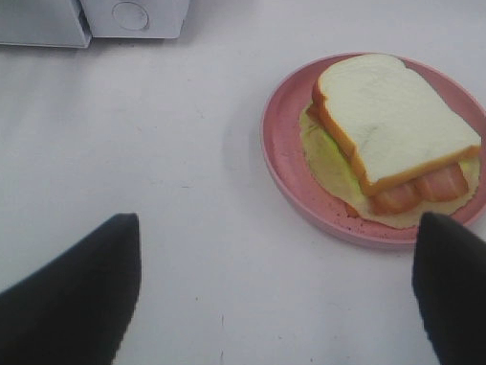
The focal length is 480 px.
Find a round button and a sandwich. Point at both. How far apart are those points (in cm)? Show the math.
Round button: pixel (129, 14), depth ≈ 49.1 cm
Sandwich: pixel (386, 147), depth ≈ 38.3 cm
Difference in the image plane ≈ 27.2 cm
Depth difference = 49.1 - 38.3 = 10.8 cm
Straight-line distance = √(difference in the image plane² + depth difference²) = √(27.2² + 10.8²) = 29.3 cm
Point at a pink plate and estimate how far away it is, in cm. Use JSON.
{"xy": [324, 211], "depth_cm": 39.5}
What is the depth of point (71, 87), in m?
0.49
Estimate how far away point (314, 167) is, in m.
0.41
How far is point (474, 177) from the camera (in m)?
0.40
